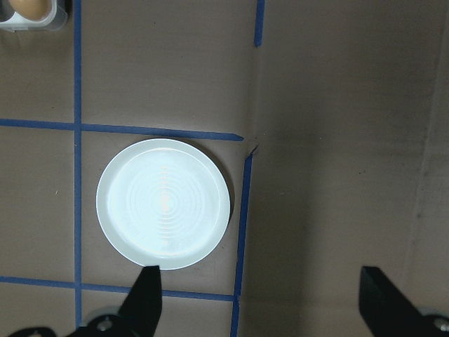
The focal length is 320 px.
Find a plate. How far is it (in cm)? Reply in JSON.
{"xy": [163, 203], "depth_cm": 44.8}
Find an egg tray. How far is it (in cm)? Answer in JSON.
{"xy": [25, 21], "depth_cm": 39.2}
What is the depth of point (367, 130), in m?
0.428
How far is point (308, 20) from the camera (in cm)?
41.0
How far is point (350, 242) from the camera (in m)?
0.452
